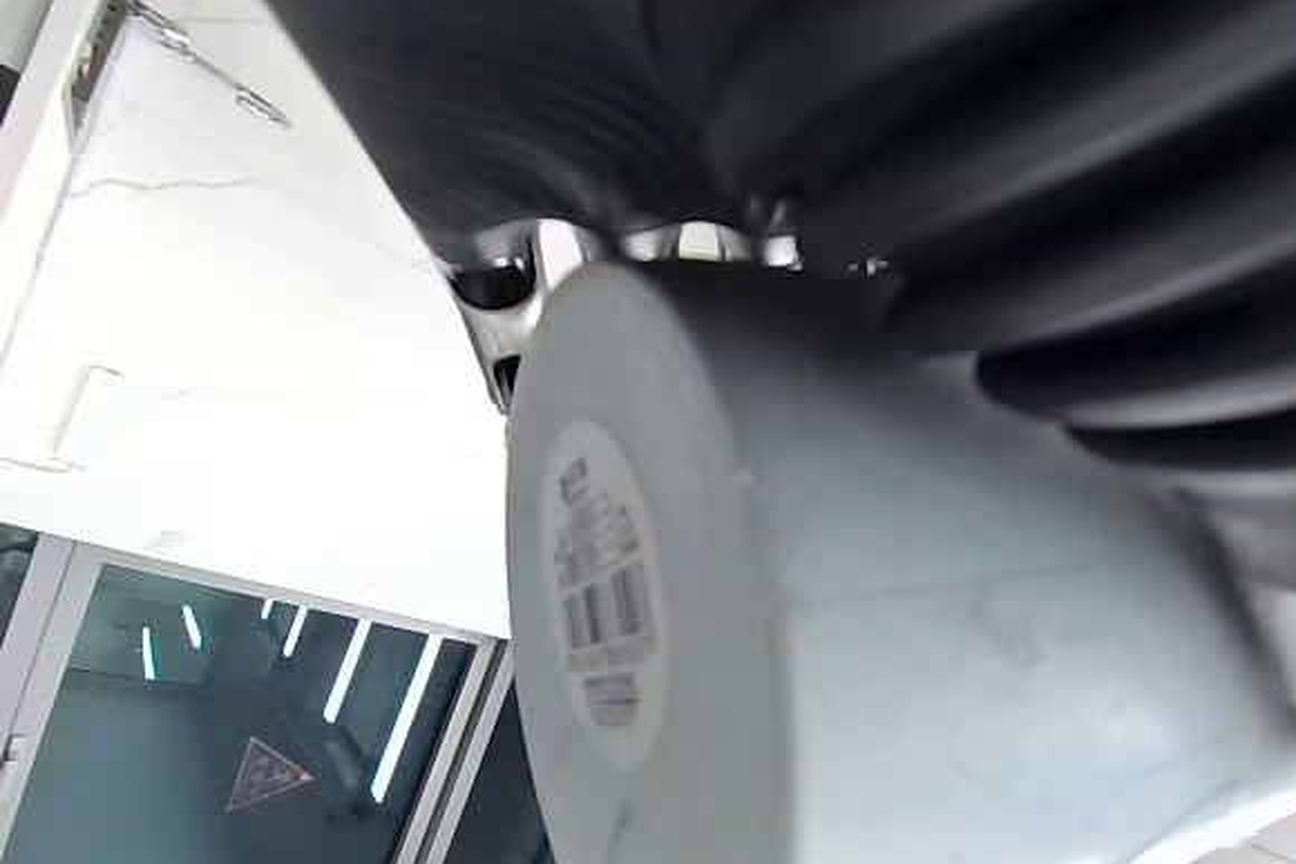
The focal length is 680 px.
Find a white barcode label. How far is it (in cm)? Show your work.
Location: (604, 565)
Edge pixels: (585, 422), (625, 763)
Size in the image = √((625 - 585)² + (763 - 422)²) = 343 px
Actual size ≈ 4.2 cm
Depth = focal length × actual size / size in the image = 680 × 4.2 / 343 = 8.3 cm
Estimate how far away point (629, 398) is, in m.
0.076
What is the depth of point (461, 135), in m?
0.071
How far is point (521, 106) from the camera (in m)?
0.068
